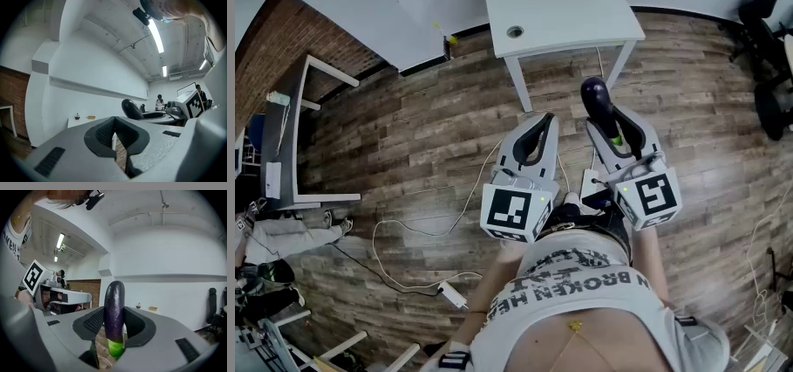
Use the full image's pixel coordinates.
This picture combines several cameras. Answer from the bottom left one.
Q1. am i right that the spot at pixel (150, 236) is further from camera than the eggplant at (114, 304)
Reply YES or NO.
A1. YES.

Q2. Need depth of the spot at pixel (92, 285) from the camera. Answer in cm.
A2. 228.3

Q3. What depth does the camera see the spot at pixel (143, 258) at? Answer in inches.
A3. 44.5

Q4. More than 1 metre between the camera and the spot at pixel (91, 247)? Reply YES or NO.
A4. YES.

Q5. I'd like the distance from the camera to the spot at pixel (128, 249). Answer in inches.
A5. 54.0

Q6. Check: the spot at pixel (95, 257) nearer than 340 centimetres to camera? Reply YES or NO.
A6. YES.

